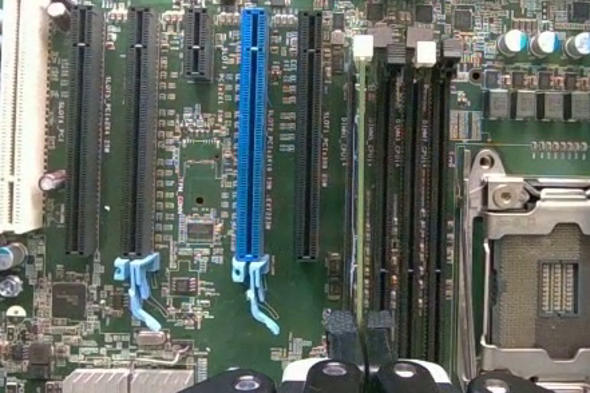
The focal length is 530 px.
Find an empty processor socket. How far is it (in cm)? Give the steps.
Pixel: (559, 281)
Edge pixels: (557, 226), (557, 358)
Apparent size = 358 - 226 = 132 px
Physical size: about 5.0 cm
Distance = focal length * physical size / apparent size = 530 * 5.0 / 132 = 20.1 cm
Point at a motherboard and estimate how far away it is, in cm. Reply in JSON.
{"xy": [201, 166], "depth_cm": 19.8}
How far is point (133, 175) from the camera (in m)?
0.195
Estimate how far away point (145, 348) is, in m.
0.196
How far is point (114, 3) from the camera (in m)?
0.199
